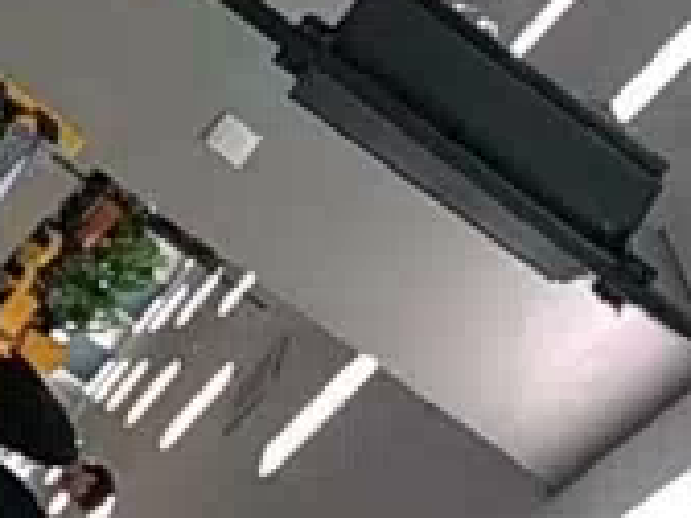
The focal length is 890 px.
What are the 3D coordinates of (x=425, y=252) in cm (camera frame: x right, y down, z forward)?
(22.5, -2.4, 263.2)

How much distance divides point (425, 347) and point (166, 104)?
1075 mm

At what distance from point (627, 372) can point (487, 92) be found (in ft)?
4.503

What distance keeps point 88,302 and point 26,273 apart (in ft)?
2.038

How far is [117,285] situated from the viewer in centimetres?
811.3

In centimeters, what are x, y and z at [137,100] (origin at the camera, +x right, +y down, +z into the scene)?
(-59.7, -45.4, 247.8)

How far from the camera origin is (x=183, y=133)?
8.247 ft

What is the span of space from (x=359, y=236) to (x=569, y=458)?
3.309ft

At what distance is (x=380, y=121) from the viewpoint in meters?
1.722

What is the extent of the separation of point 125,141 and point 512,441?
5.024 feet

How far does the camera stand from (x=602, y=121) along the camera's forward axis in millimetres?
1750

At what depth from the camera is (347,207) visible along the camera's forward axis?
258.5 cm

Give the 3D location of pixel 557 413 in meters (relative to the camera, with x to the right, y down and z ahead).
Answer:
(0.643, 0.468, 2.865)

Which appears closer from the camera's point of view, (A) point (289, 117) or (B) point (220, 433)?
(A) point (289, 117)

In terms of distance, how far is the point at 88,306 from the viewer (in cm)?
820.3

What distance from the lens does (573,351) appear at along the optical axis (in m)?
2.749

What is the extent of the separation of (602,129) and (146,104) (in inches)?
51.45

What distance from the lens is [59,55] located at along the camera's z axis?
242.9 cm

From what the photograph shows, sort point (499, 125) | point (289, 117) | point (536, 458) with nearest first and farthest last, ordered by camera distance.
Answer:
1. point (499, 125)
2. point (289, 117)
3. point (536, 458)

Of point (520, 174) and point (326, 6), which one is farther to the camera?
point (326, 6)

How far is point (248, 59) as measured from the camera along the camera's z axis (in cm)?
239.0

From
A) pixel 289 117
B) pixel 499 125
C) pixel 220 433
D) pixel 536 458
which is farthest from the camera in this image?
pixel 220 433

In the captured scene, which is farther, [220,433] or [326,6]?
[220,433]
